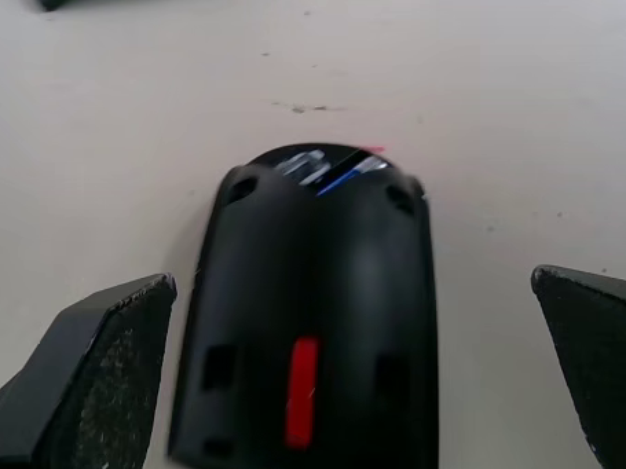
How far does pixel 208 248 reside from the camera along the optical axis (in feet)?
0.46

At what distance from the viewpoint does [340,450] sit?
10.3 cm

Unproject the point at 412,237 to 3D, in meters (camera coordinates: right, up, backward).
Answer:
(0.025, -0.001, -0.137)

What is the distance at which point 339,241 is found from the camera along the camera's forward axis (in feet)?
0.42

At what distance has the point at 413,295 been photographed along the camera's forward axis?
0.13 metres

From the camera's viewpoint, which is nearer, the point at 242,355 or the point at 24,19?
the point at 242,355

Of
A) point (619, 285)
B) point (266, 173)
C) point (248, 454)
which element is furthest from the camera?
point (266, 173)

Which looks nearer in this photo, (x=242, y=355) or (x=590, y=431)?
(x=590, y=431)

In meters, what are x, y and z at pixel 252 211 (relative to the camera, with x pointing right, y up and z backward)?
(-0.016, 0.006, -0.139)

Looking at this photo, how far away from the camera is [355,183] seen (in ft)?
0.47

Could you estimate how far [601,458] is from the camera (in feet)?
0.27

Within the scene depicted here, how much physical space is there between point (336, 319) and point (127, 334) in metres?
0.05

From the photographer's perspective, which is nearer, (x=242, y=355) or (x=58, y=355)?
(x=58, y=355)

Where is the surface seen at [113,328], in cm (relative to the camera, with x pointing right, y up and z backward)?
(-2.7, -1.3, -7.3)

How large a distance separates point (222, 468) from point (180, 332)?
0.05 meters

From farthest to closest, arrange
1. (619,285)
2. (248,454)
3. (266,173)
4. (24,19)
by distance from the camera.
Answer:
1. (24,19)
2. (266,173)
3. (248,454)
4. (619,285)

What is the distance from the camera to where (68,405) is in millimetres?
59

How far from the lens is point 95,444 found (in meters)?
0.06

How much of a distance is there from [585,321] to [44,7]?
0.25 metres

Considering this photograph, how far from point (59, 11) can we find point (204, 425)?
0.21 metres

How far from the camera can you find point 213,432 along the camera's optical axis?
10.6cm

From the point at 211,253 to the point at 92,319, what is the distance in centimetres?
6.5
